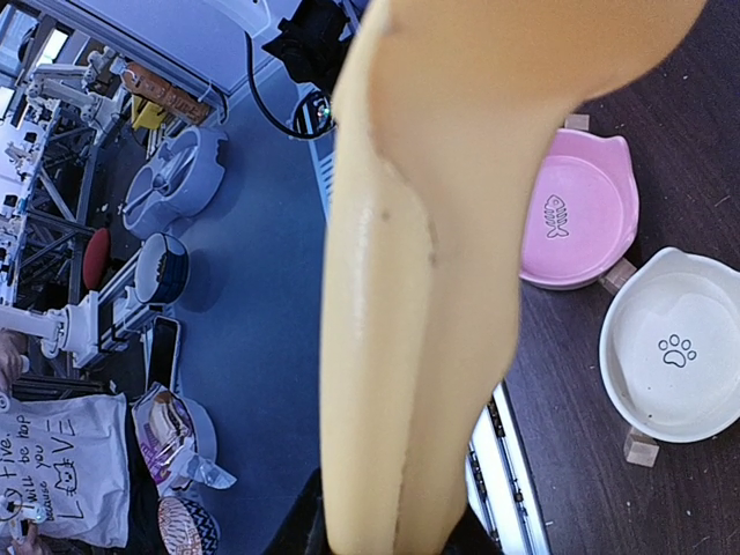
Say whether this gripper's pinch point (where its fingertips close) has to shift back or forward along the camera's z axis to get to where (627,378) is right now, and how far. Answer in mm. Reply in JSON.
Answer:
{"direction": "forward", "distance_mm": 147}

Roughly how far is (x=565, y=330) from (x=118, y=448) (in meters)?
0.86

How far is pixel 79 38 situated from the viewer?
133.16 inches

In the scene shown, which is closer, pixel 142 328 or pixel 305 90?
pixel 305 90

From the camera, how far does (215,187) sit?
581 mm

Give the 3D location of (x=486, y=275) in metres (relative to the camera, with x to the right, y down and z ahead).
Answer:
(0.015, 0.000, 0.052)

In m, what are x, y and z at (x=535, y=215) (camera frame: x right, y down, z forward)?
(0.131, -0.048, 0.301)

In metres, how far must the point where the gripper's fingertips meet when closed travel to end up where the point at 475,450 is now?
0.25

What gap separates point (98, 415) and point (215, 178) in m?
0.61

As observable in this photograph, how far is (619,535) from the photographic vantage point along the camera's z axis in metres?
0.23

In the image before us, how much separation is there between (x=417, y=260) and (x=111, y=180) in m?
3.96

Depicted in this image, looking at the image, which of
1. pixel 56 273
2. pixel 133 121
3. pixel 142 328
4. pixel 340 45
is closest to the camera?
pixel 340 45

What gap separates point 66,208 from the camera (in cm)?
263.9

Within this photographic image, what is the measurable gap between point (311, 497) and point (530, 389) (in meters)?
0.27

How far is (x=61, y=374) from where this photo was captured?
2.23 metres

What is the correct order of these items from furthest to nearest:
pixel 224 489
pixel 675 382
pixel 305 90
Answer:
pixel 305 90 → pixel 224 489 → pixel 675 382

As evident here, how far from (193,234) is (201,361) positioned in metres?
0.21

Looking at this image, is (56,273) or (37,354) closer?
(37,354)

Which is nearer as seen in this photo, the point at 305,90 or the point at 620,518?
the point at 620,518

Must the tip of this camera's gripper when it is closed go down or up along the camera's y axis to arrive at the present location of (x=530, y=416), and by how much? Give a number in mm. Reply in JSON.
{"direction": "down", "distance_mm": 63}

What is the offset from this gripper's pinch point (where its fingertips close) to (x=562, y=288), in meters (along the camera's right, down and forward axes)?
(0.134, -0.045, 0.173)

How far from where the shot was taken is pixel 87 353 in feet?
2.31

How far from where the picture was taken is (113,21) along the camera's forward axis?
430mm

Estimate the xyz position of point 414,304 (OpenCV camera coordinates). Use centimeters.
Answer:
(0.5, 0.4, 4.8)

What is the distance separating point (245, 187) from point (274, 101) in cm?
14.8

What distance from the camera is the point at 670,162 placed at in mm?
265

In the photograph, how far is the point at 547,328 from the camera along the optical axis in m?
0.30
